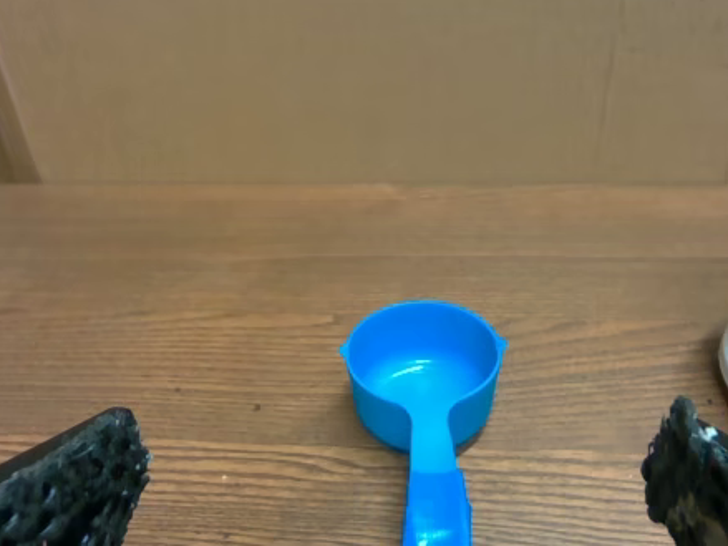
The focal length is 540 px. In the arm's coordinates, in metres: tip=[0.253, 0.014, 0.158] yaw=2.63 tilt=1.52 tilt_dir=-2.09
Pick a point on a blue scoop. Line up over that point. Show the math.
Blue scoop: at (423, 349)
Where the gripper would land: below the picture
Gap right in the picture: about 0.009 m
Gap up in the picture: about 0.205 m
Picture right, in the arm's axes = (cos(yaw), sin(yaw)) = (cos(2.63), sin(2.63)) = (-0.872, 0.490)
Picture up, in the arm's axes = (-sin(yaw), cos(yaw)) = (-0.490, -0.872)
Move = gap right * picture right + gap up * picture up = 0.009 * (-0.872, 0.490) + 0.205 * (-0.490, -0.872) = (-0.108, -0.174) m
Goal = tip + move = (0.253, 0.014) + (-0.108, -0.174) = (0.145, -0.160) m
Length of the move = sqrt((-0.108)^2 + (-0.174)^2) = 0.205 m
Lined up to begin with (within 0.02 m)? 0.205 >= 0.02, so no
